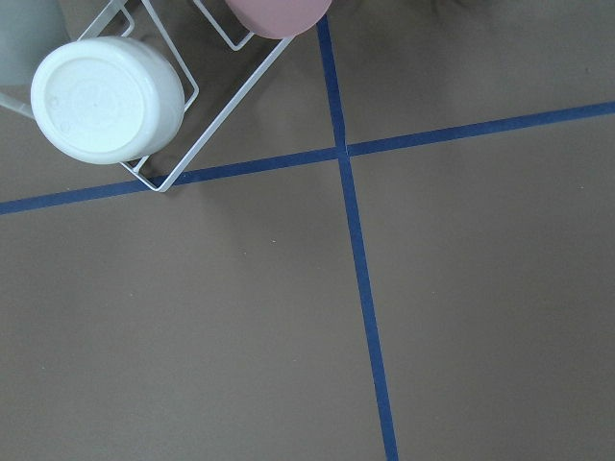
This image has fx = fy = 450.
The camera sees the spot at column 592, row 59 at a depth of 360 mm.
The camera is separated from the spot at column 602, row 360 by 363 mm.
The Euclidean distance from the spot at column 173, row 255 to the spot at column 213, row 413 measures 136 mm.
From the lens, the spot at column 389, row 112 is about 366 mm away.
In this image, the depth of the spot at column 213, row 413 is roughly 373 mm.
